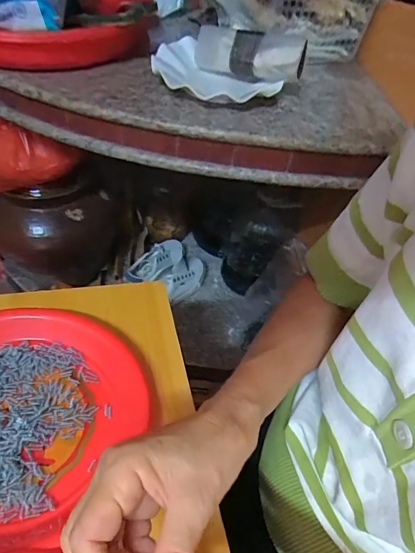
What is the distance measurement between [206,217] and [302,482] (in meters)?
0.896

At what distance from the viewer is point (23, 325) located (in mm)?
371

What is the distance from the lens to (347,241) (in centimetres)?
32.9

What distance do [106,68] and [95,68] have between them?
1.4 cm

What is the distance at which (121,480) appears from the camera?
171mm

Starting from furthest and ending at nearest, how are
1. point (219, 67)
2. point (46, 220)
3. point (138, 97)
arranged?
point (46, 220) → point (219, 67) → point (138, 97)

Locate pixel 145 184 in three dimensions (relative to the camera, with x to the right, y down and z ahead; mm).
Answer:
(-146, -194, 944)

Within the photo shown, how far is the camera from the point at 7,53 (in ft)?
1.836

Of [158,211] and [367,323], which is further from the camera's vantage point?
[158,211]

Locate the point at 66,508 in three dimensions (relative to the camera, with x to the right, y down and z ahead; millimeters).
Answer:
(-112, 182, 259)

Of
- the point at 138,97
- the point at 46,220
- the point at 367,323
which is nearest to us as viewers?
the point at 367,323

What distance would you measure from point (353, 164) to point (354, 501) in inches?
17.22

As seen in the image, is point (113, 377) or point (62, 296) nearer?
point (113, 377)

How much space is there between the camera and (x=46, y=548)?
22.2 cm

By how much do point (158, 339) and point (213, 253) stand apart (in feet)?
2.565

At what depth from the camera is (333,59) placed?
72.0 cm

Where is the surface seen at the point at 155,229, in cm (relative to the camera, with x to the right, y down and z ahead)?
(-14.7, -11.4, 110.2)

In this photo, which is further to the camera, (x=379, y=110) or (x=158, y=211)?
(x=158, y=211)

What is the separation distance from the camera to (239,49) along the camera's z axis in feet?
1.944

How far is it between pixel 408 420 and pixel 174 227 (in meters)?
0.951

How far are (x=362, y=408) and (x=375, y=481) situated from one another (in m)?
0.052

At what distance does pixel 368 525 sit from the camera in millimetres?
240

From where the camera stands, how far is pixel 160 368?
1.275 ft
